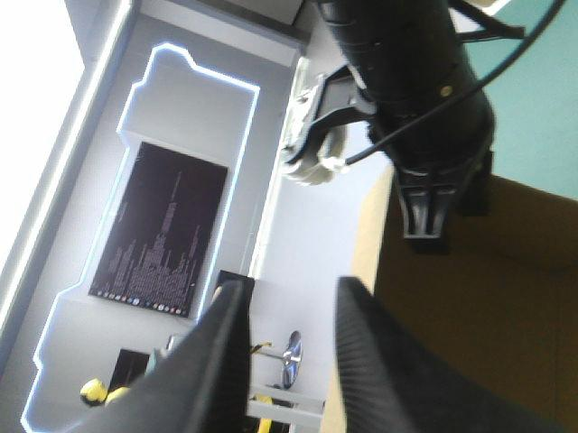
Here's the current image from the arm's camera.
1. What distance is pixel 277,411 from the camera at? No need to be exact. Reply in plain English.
The distance between the lens and pixel 277,411 is 1.7 m.
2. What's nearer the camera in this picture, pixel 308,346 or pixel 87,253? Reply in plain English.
Between pixel 87,253 and pixel 308,346, the nearer to the camera turns out to be pixel 308,346.
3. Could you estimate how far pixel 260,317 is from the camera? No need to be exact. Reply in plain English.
In camera coordinates, pixel 260,317 has a depth of 4.0 m.
